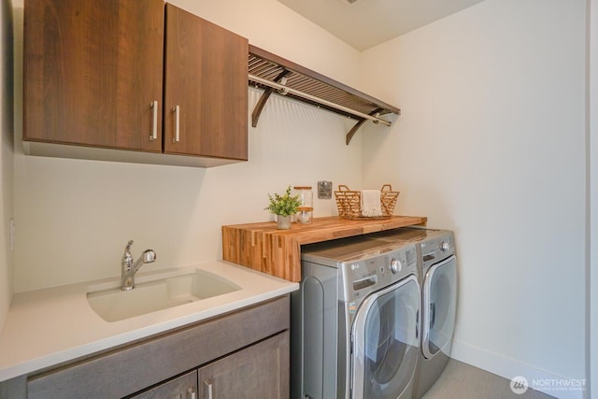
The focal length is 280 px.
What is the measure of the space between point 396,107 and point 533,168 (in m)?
1.15

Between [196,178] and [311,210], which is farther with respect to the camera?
[311,210]

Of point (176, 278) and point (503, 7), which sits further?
point (503, 7)

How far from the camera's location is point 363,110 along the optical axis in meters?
2.52

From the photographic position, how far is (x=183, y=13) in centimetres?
118

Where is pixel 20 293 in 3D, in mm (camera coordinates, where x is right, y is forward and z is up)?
(-1137, 1124, -385)

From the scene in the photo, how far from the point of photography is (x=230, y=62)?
4.40ft

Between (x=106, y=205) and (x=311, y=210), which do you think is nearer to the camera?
(x=106, y=205)

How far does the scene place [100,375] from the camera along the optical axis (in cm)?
79

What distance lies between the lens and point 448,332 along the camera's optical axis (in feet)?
6.67

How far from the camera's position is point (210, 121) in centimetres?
128

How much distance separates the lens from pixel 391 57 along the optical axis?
258cm

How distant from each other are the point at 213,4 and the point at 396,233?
6.61 ft

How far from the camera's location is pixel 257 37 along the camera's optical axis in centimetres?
193

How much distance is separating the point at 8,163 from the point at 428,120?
259cm

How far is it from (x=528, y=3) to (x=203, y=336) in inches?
110

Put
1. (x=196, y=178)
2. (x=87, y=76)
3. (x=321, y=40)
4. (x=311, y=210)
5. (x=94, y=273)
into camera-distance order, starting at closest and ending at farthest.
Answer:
(x=87, y=76), (x=94, y=273), (x=196, y=178), (x=311, y=210), (x=321, y=40)

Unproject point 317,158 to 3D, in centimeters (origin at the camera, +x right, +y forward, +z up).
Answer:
(16, 239, 36)

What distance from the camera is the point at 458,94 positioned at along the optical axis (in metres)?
2.17

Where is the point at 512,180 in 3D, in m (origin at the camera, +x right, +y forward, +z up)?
(1.49, 1.93, 0.13)

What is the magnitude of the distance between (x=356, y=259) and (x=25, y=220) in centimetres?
142

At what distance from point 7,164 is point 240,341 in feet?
3.48

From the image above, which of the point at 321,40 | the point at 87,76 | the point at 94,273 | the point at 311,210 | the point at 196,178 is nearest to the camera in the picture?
the point at 87,76
